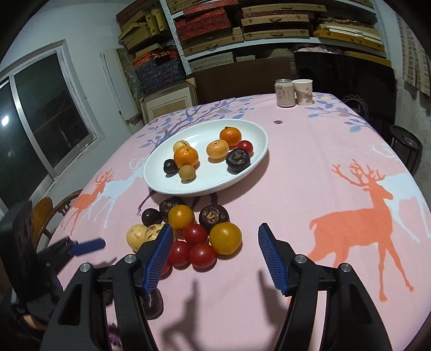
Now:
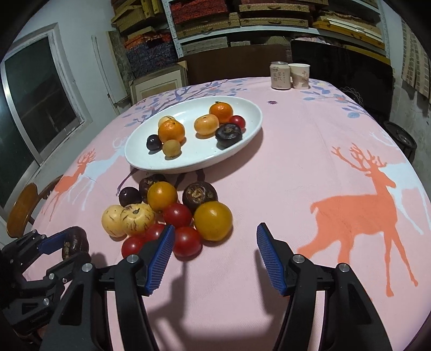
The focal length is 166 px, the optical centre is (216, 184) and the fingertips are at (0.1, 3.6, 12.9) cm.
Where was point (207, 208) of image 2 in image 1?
[220, 228]
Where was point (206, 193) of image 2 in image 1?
[219, 215]
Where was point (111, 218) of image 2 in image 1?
[136, 236]
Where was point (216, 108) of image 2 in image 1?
[226, 133]
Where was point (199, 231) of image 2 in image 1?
[213, 247]
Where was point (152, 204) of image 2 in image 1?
[173, 224]
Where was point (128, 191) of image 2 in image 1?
[150, 212]
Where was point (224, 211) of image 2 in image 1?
[234, 230]
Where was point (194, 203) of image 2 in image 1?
[209, 224]
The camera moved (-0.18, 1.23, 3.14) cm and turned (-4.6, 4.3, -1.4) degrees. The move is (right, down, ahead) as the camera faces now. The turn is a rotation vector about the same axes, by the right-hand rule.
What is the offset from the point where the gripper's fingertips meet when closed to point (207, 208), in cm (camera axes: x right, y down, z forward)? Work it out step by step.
Match in image 1: (220, 228)
Lens distortion: small
Corrected for the turn = (220, 228) rotated by (4.6, -4.3, 1.4) degrees = (207, 214)
Parallax in y = 214 - 208 = 6 px, too small to triangulate
Depth: about 14.9 cm
Right of the camera = (x - centre x) * depth / focal length = (207 - 216) * 14.9 / 166 = -0.8 cm
Down from the camera = (y - centre y) * depth / focal length = (208 - 184) * 14.9 / 166 = 2.2 cm
Offset = (right, down, depth) - fingertips = (-0.8, 2.2, 14.9) - (0.1, 3.6, 12.9) = (-0.9, -1.4, 2.0) cm
Is that point where the fingertips would close? no
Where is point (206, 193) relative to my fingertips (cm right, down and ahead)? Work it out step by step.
Match in image 1: (219, 215)
Lens distortion: small
Corrected for the turn = (219, 215) rotated by (4.6, -4.3, 1.4) degrees = (206, 201)
Parallax in y = 201 - 193 = 8 px, too small to triangulate
Depth: about 18.0 cm
Right of the camera = (x - centre x) * depth / focal length = (206 - 216) * 18.0 / 166 = -1.1 cm
Down from the camera = (y - centre y) * depth / focal length = (193 - 184) * 18.0 / 166 = 1.0 cm
Offset = (right, down, depth) - fingertips = (-1.1, 1.0, 18.0) - (0.1, 3.6, 12.9) = (-1.2, -2.6, 5.1) cm
Is that point where the fingertips would close? no
